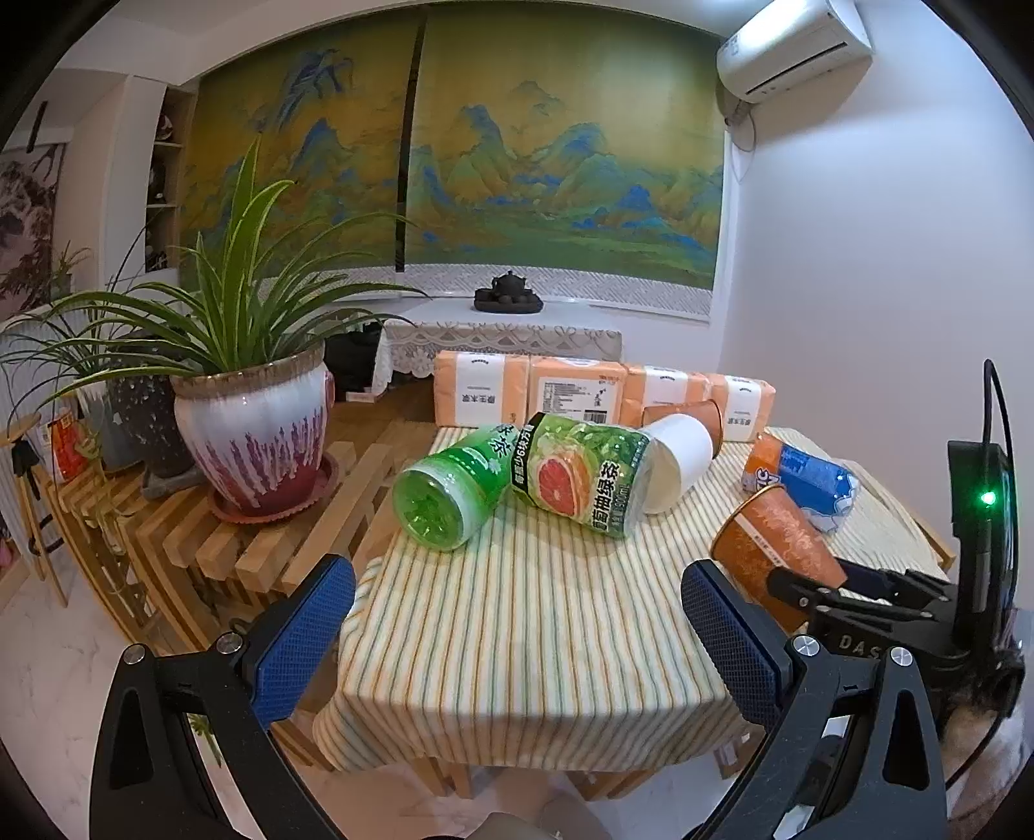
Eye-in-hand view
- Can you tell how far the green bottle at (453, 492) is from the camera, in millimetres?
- About 256 mm from the camera.
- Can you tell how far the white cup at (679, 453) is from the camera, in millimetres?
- About 313 mm from the camera.
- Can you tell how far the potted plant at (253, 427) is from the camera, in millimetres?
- About 259 mm from the camera.
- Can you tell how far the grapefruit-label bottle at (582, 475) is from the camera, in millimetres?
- About 280 mm from the camera.
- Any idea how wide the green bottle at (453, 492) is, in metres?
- Something like 0.061 m.
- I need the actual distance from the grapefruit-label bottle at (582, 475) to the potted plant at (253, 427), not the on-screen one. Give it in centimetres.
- 25.5 cm or so.
